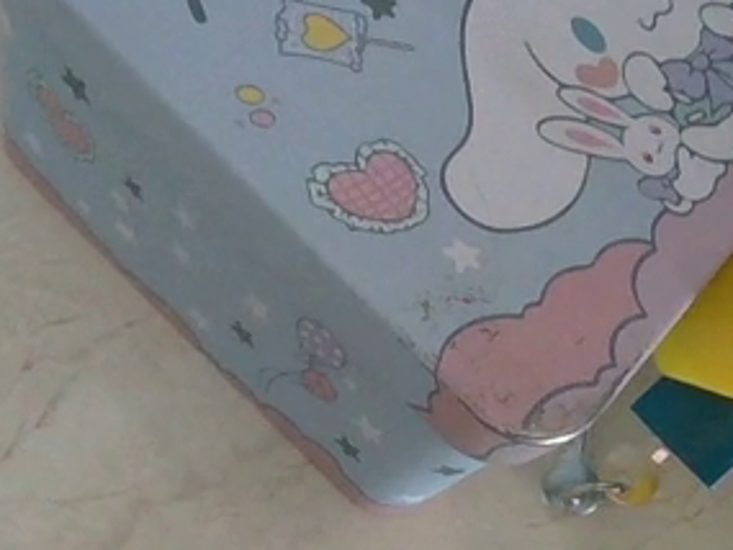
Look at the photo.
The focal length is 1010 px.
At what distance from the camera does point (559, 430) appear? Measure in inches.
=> Approx. 6.0 in
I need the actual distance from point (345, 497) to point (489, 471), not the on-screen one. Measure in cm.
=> Approx. 3.5 cm
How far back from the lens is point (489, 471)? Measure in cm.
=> Approx. 22.8 cm
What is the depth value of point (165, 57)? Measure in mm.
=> Approx. 158 mm
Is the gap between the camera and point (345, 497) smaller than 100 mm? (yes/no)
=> No
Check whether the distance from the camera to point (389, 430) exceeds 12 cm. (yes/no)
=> Yes
